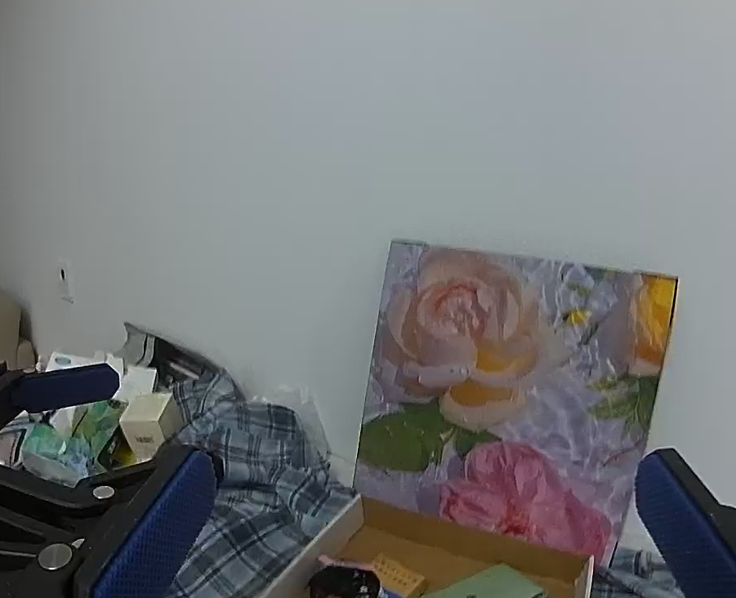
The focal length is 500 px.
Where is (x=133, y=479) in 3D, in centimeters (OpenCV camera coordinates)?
(-7.3, 5.5, 13.6)

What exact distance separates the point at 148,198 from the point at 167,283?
0.148m

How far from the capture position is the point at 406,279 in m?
0.529

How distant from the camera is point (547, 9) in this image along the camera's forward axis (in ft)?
1.380

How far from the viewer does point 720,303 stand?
37.9 cm

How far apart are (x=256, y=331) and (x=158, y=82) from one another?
45.7cm

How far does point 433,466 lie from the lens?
1.616 ft

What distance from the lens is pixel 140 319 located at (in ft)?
2.764

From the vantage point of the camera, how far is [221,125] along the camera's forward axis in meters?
0.669

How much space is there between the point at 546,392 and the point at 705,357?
0.526 ft

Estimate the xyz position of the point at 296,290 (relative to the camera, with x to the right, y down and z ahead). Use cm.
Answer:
(-9.1, -1.1, 63.5)

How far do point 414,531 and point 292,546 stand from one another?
0.124 m

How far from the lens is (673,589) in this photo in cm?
32.5

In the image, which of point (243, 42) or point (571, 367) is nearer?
point (571, 367)

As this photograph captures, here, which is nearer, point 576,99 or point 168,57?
point 576,99

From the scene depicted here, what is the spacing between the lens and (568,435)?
0.421 metres

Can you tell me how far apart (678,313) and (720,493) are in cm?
20.2

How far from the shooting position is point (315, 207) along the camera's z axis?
0.601m

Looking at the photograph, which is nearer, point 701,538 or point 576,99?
point 701,538

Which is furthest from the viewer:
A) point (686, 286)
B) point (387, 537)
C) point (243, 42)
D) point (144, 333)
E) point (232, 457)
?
point (144, 333)

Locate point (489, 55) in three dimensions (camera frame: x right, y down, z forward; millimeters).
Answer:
(119, -251, 461)

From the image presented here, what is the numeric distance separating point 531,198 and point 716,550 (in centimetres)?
43.3

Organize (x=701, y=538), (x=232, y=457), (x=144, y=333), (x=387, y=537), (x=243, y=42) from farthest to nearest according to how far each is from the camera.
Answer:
(x=144, y=333)
(x=243, y=42)
(x=232, y=457)
(x=387, y=537)
(x=701, y=538)
